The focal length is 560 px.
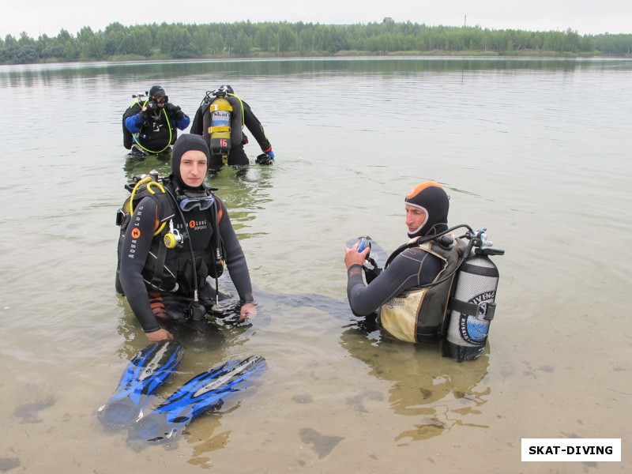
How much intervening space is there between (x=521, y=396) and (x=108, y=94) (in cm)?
2666

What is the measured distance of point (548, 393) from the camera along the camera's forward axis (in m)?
3.72

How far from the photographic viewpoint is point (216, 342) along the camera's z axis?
4.35 metres

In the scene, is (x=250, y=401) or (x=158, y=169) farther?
(x=158, y=169)

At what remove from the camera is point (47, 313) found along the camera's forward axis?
4.88 meters

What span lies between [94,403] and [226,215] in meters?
1.66

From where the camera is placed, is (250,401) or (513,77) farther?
(513,77)

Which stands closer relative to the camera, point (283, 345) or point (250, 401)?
point (250, 401)

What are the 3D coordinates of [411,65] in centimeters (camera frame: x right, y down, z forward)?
(1011, -1817, 5916)

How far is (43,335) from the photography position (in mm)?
4500

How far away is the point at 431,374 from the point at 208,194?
6.91 feet

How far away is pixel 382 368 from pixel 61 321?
276 centimetres

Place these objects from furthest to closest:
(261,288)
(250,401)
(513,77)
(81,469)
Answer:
(513,77), (261,288), (250,401), (81,469)

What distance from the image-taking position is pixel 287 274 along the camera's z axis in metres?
5.87

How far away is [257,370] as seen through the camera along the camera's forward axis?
154 inches

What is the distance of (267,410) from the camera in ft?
11.6

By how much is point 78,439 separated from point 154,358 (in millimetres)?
761

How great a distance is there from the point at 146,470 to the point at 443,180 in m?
7.89

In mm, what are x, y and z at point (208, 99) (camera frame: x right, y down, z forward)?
(-1816, -2339, 9445)

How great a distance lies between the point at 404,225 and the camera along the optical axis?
24.4 ft

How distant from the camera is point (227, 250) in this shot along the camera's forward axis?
450 cm

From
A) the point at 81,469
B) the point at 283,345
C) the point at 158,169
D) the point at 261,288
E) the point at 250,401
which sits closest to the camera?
the point at 81,469

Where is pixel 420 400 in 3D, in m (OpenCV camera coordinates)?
(0.69, 1.07, 3.65)
